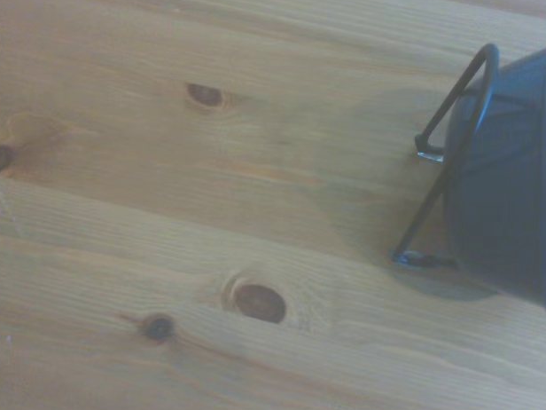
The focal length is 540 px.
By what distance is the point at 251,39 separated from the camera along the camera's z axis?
0.374 meters

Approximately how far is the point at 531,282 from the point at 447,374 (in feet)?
0.300

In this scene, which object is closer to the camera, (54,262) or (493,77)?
(493,77)

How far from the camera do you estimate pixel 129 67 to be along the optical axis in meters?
0.367

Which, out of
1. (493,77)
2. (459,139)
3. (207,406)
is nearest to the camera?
(493,77)

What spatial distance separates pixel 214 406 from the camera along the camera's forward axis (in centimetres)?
29.4

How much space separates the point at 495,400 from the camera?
29.5 cm

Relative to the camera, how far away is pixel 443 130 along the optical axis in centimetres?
34.8

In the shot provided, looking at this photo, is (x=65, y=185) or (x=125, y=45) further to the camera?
(x=125, y=45)

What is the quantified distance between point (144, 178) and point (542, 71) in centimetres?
22.4

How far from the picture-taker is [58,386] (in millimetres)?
297

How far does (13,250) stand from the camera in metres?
0.324

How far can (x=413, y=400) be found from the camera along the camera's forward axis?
0.968 ft

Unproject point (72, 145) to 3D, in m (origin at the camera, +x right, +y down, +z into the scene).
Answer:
(-0.127, -0.037, 0.347)

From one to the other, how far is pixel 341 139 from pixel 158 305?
15.2cm

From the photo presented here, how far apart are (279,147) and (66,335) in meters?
0.167

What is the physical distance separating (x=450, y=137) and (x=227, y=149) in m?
0.145

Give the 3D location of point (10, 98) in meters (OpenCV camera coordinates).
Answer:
(-0.172, -0.069, 0.359)

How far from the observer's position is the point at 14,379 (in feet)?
0.980

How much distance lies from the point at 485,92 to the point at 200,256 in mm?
184

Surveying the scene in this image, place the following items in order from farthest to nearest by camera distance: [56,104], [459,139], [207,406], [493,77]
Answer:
[56,104]
[207,406]
[459,139]
[493,77]

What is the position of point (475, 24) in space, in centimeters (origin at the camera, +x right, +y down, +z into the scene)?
(13.8, -12.3, 37.8)

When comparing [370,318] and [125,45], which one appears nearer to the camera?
[370,318]
